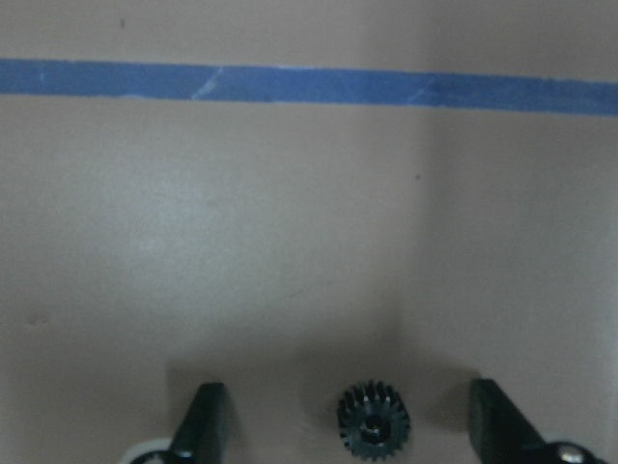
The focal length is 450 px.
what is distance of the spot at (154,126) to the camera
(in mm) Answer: 132 millimeters
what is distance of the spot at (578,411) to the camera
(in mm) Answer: 148 millimeters
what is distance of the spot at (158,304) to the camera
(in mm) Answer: 139 millimeters
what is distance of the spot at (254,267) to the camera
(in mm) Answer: 138 millimeters
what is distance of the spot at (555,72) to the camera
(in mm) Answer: 133 millimeters
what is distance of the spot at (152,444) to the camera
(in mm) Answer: 145 millimeters
